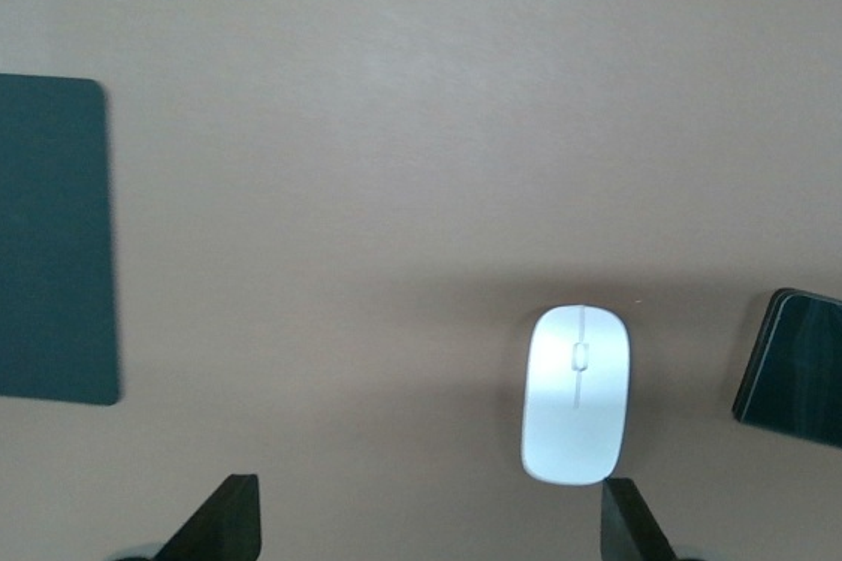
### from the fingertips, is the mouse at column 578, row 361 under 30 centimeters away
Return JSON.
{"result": true}

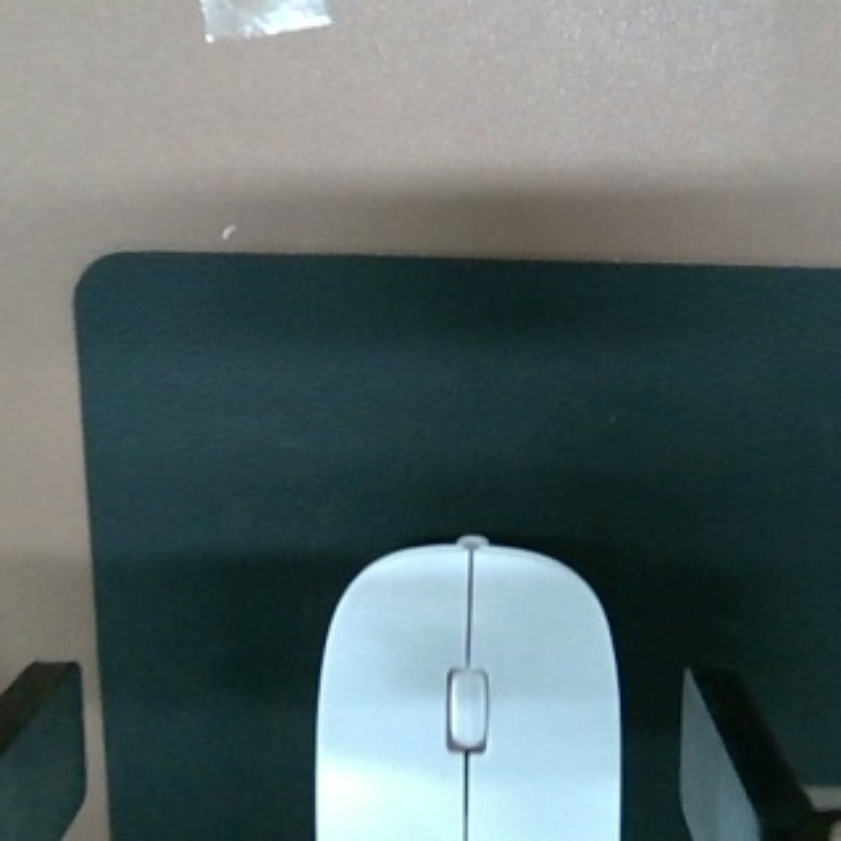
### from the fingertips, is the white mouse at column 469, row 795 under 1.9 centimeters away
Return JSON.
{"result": false}

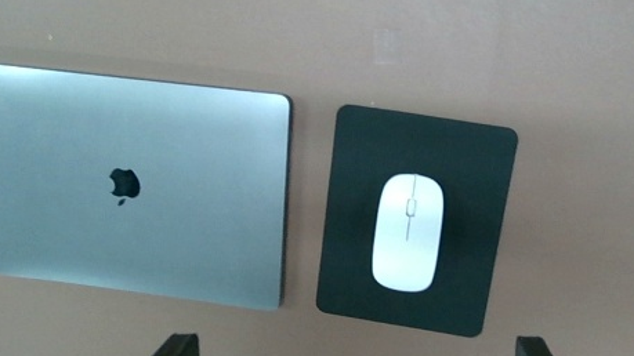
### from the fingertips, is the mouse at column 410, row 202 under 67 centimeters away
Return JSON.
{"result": true}

